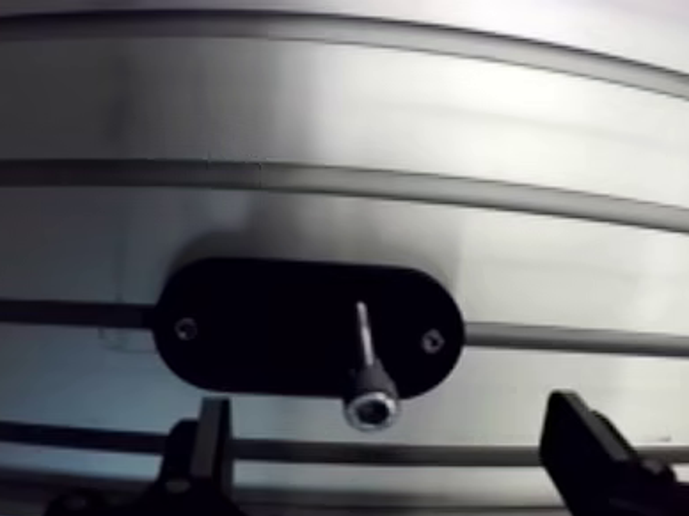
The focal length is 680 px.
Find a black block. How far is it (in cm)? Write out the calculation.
Location: (269, 328)
Opposite edges: (149, 322), (465, 342)
Size in pixels = √((465 − 149)² + (342 − 322)²) = 317 px
Actual size ≈ 10.6 cm
Depth = focal length × actual size / size in pixels = 680 × 10.6 / 317 = 22.7 cm
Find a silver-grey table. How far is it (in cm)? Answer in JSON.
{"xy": [411, 109], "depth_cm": 20.7}
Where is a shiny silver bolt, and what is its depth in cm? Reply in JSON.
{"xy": [366, 382], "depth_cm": 18.8}
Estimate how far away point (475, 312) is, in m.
0.232
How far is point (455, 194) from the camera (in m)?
0.222
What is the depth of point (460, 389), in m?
0.243
